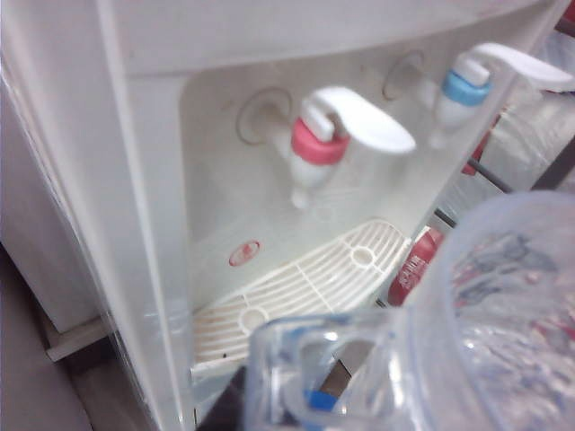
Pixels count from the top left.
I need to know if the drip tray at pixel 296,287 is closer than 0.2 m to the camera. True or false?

false

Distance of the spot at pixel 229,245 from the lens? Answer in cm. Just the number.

28

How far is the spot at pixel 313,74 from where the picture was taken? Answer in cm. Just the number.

21

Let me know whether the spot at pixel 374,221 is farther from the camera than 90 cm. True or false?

false

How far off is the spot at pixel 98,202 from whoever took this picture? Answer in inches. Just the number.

6

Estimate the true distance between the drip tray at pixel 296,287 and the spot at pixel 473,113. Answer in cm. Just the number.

19

